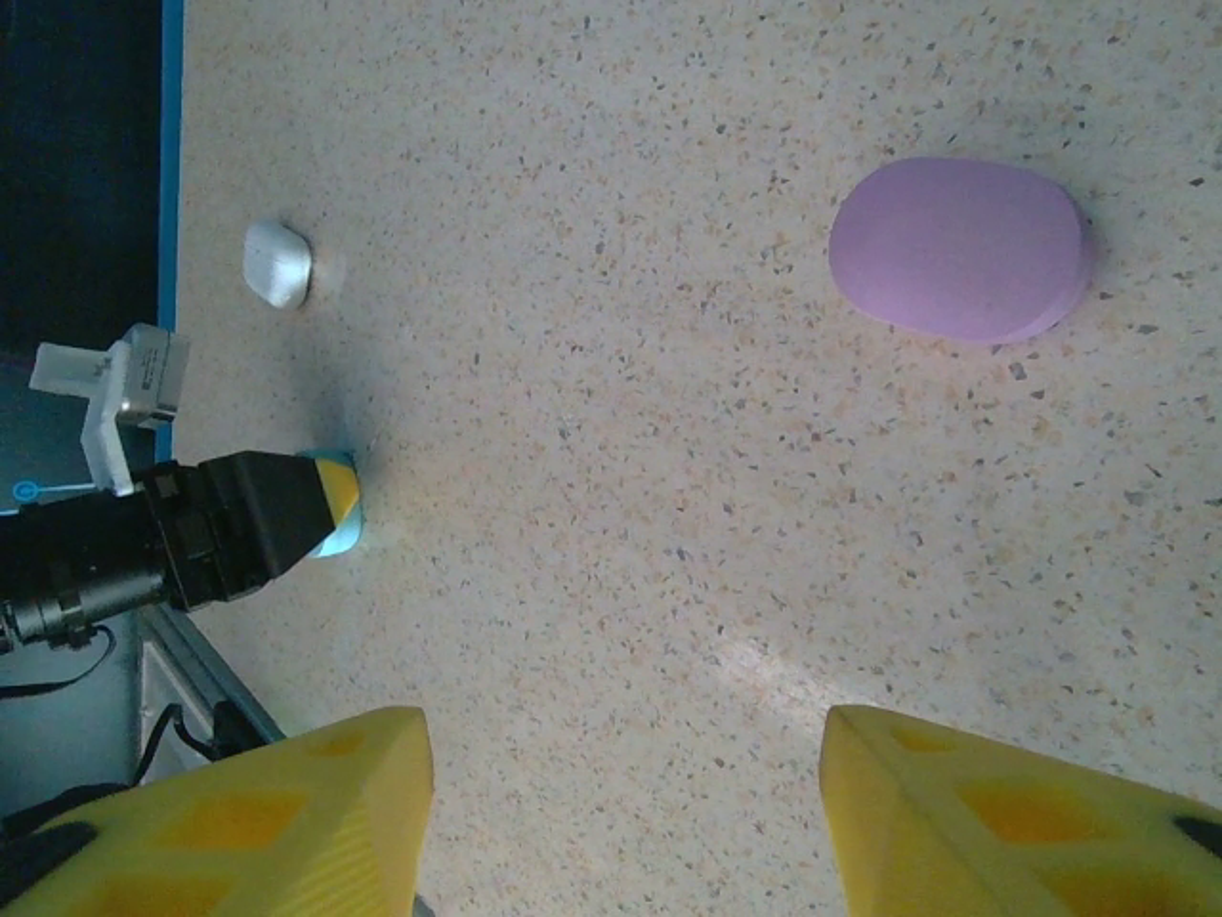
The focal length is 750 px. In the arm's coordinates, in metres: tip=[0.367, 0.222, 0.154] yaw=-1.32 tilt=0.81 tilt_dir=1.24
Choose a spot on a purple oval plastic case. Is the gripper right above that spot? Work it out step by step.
Purple oval plastic case: at (965, 249)
Going straight down, the gripper lands at: (976, 573)
Gap right in the picture ≈ 0.005 m
Gap up in the picture ≈ 0.080 m
Picture right, in the arm's axes = (cos(yaw), sin(yaw)) = (cos(-1.32), sin(-1.32)) = (0.248, -0.969)
Picture up, in the arm's axes = (-sin(yaw), cos(yaw)) = (0.969, 0.248)
Move = gap right · picture right + gap up · picture up = 0.005 · (0.248, -0.969) + 0.080 · (0.969, 0.248) = (0.079, 0.015) m
New position = tip + move = (0.367, 0.222) + (0.079, 0.015) = (0.446, 0.237) m
Distance to move = √(0.079² + 0.015²) = 0.080 m
Lined up (within 0.02 m)? 0.080 ≥ 0.02, so no
